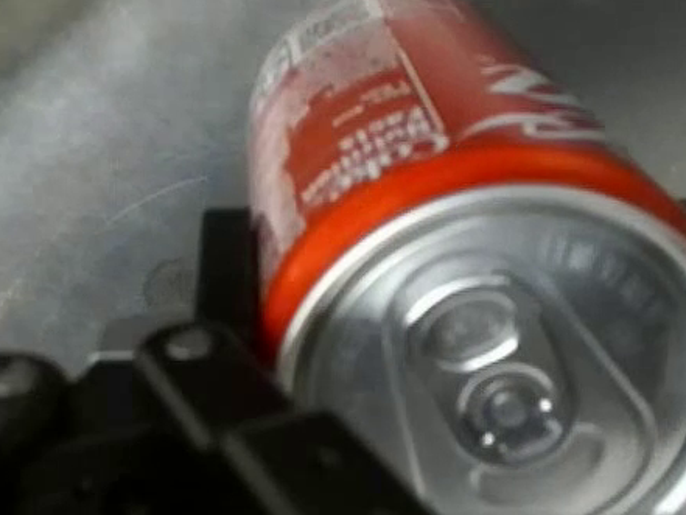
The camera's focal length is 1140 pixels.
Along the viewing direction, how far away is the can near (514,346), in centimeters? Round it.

approximately 14 cm

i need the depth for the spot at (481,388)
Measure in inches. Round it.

approximately 6 in

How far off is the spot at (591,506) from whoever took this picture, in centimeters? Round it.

approximately 14 cm

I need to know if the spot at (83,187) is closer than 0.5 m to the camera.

yes

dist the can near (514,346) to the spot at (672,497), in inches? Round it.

approximately 1 in

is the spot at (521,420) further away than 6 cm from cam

yes

